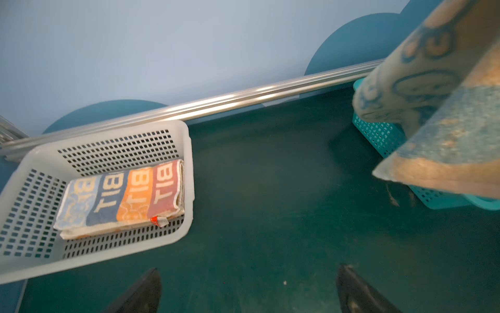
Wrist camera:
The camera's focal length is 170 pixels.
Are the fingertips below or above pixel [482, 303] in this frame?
above
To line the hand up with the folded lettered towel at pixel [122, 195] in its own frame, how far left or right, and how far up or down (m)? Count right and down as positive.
(-0.263, 0.138)
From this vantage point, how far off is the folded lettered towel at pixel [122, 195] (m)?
0.371
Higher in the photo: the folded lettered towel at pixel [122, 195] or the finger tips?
the folded lettered towel at pixel [122, 195]
